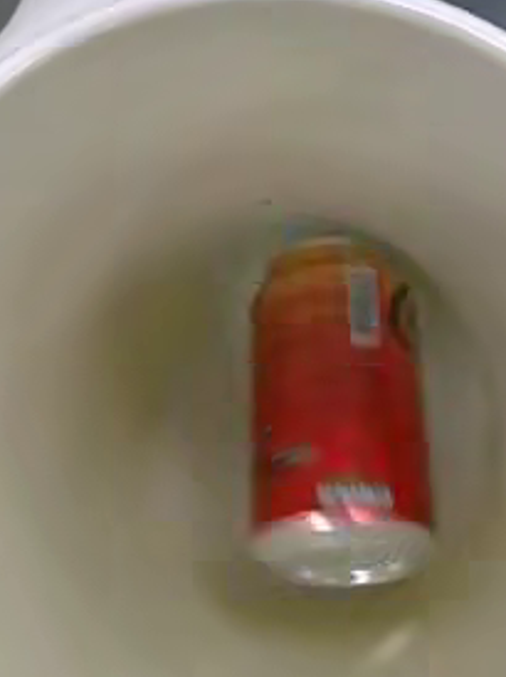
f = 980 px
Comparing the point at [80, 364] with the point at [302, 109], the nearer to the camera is the point at [302, 109].
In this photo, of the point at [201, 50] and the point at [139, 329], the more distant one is the point at [139, 329].
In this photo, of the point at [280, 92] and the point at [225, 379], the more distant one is the point at [225, 379].
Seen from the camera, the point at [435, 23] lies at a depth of 8.5 in.
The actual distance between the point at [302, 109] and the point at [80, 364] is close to 5.1 in.
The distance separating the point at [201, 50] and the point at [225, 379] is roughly 8.7 in.
